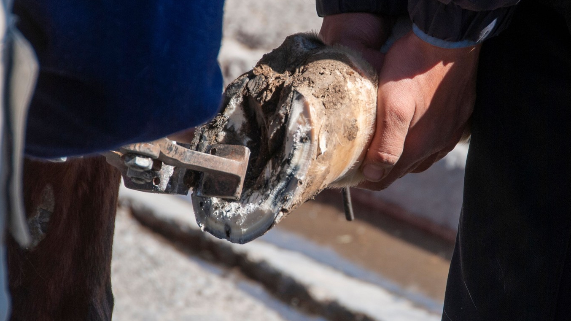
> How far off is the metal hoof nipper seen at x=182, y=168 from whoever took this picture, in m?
0.947
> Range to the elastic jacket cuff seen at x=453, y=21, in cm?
97.1
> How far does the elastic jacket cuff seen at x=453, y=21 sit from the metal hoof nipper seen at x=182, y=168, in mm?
248
